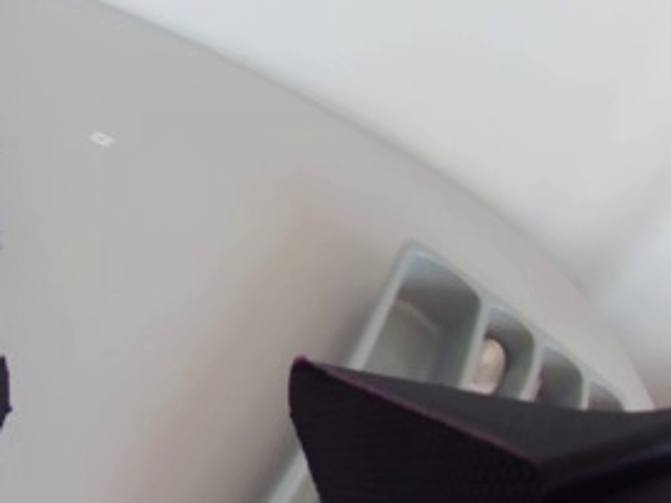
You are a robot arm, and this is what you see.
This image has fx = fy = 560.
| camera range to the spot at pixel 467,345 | 17 inches. |
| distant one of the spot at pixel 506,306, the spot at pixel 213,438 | The spot at pixel 506,306. |
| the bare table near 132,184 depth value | 18 inches. |
